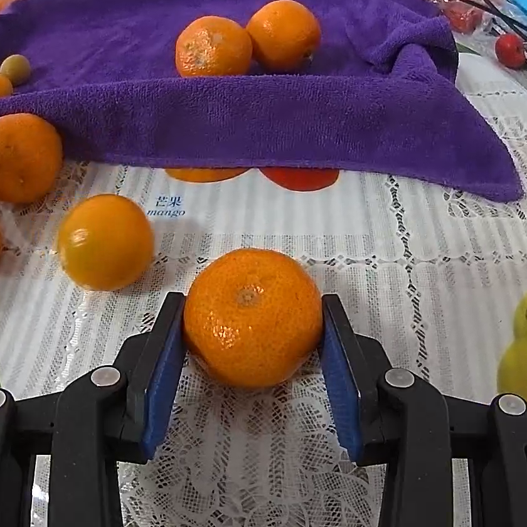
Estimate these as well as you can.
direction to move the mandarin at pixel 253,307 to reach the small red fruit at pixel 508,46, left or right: right
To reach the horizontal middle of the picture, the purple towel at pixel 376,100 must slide left.
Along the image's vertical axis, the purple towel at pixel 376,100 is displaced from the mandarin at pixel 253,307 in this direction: up.
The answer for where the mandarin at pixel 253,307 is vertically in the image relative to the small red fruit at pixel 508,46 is down.
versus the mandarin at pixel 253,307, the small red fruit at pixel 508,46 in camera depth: farther
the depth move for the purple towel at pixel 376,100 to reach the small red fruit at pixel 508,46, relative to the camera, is farther
